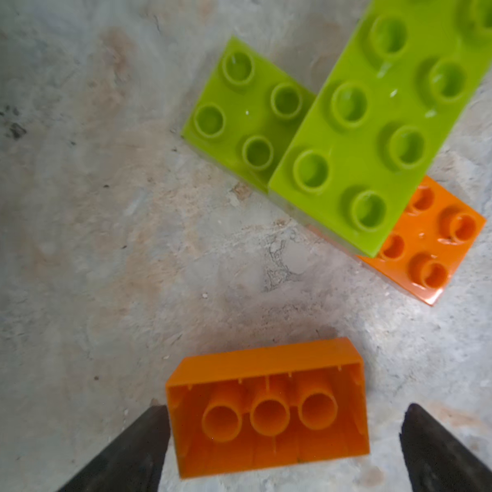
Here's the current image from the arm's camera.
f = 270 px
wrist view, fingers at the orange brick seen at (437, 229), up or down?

up

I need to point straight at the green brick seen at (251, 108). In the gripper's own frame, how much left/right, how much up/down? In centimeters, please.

left: 1.1, up: 8.8

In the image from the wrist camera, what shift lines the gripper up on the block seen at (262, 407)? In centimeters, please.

left: 0.8, up: 0.6

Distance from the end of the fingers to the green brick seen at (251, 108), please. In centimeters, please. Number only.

9.6

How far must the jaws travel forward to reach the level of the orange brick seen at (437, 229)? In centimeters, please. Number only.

3.0

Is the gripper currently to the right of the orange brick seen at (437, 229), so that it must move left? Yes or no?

no

